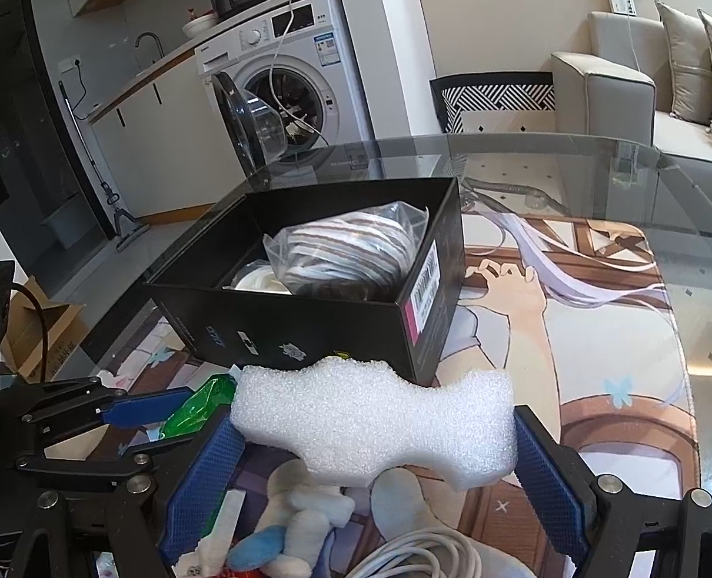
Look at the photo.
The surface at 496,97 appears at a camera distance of 1.320m.
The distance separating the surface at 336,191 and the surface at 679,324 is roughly 0.251m.
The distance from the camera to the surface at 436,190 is 0.214m.
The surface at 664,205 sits 0.273m from the camera.
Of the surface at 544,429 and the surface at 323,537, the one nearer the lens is the surface at 544,429.
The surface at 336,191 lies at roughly 0.248m from the camera.
